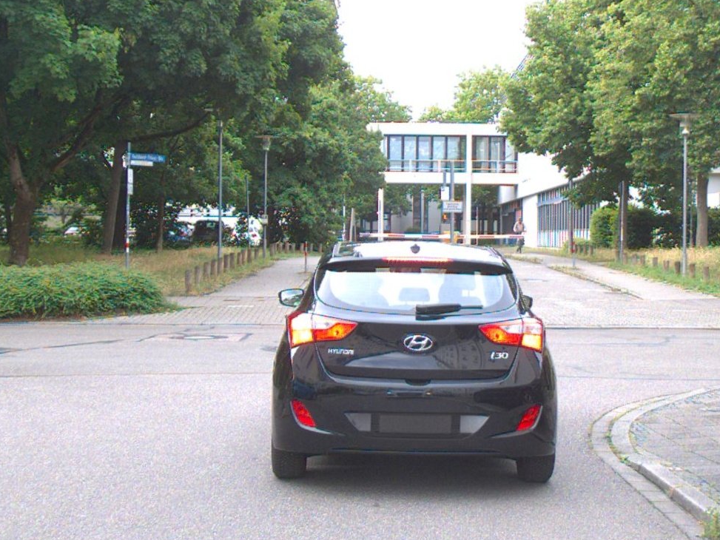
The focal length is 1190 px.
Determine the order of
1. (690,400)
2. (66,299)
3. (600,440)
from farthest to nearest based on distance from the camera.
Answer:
(66,299) > (690,400) > (600,440)

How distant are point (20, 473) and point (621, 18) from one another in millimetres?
42491

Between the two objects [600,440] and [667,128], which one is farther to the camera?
[667,128]

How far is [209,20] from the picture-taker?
26092mm

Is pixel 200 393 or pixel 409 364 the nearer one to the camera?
pixel 409 364

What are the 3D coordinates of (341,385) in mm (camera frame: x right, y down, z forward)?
(-107, 636, 6910)

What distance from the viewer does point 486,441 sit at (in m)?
6.93

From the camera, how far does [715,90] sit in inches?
1535

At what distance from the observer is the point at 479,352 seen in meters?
6.93

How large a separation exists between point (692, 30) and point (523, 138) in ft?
40.5

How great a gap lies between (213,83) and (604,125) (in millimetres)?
17093

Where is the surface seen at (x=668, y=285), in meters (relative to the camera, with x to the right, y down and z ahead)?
(7.71, 0.39, 29.65)

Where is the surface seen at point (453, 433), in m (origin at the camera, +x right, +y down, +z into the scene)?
(0.54, 0.89, 6.86)

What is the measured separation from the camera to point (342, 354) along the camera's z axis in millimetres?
6918

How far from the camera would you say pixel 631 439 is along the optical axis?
30.5ft

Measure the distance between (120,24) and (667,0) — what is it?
2219 cm

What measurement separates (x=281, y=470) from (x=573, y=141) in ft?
129

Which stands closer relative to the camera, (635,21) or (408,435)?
(408,435)

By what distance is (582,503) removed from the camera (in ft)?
22.8

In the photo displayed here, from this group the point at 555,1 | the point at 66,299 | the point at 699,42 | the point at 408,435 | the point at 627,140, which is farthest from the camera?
the point at 555,1

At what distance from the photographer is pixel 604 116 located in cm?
4055

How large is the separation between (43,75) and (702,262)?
19.8 meters

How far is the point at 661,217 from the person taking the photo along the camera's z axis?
51875mm
